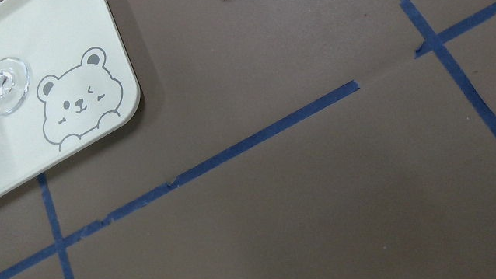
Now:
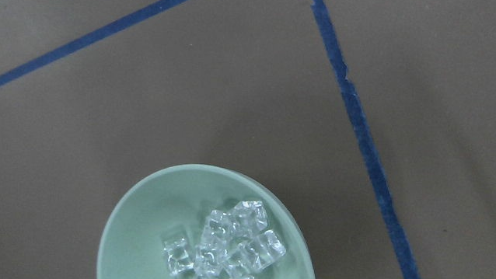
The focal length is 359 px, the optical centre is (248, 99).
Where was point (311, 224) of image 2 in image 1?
out of view
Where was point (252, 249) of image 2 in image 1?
out of view
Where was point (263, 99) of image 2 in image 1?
out of view
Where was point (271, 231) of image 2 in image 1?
out of view
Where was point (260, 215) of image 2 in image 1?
out of view
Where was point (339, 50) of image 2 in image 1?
out of view
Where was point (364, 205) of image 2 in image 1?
out of view
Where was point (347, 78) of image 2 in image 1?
out of view
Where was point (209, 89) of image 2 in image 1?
out of view
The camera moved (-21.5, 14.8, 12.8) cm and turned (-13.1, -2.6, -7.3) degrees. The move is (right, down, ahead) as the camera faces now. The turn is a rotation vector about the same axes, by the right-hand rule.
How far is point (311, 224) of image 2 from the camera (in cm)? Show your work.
Same point in image 1: out of view, so can't triangulate
Depth ≈ 24.4 cm
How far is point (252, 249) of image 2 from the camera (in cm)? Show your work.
Same point in image 1: out of view, so can't triangulate
Depth ≈ 25.1 cm
